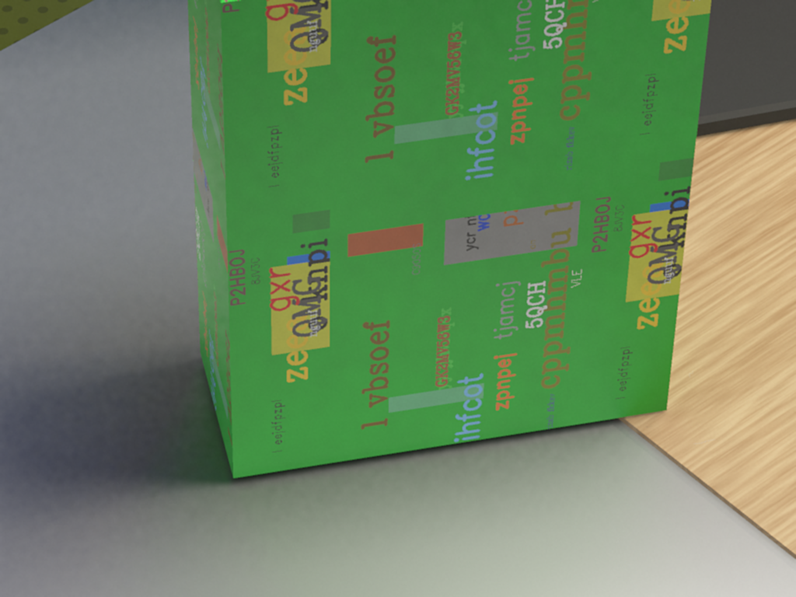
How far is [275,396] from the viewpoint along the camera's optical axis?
3.530ft

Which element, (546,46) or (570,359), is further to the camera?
(570,359)

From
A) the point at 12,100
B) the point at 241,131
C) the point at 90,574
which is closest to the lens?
the point at 241,131

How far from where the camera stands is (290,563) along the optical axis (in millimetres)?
1076

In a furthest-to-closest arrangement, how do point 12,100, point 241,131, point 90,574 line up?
point 12,100
point 90,574
point 241,131

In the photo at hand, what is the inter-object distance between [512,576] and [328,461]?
0.08 metres

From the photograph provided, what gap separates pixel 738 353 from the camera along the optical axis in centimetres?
114.8

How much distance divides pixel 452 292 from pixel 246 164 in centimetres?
9.7

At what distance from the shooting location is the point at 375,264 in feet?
3.42

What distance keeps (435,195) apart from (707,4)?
4.21 inches

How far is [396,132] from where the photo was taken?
100.6 cm

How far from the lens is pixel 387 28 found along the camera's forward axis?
976mm

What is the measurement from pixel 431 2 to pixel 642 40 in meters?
0.07

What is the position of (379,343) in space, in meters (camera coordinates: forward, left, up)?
(1.070, 0.006, -0.015)

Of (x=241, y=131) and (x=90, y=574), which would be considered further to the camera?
(x=90, y=574)

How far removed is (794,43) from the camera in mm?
1259

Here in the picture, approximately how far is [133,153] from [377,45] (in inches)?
10.32

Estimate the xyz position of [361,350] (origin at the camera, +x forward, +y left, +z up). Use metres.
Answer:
(1.070, 0.012, -0.018)

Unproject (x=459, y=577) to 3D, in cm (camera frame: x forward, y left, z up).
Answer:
(107.2, -2.1, -9.3)

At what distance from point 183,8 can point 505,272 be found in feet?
0.92

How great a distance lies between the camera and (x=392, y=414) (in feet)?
3.59

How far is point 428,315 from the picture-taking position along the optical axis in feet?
3.50
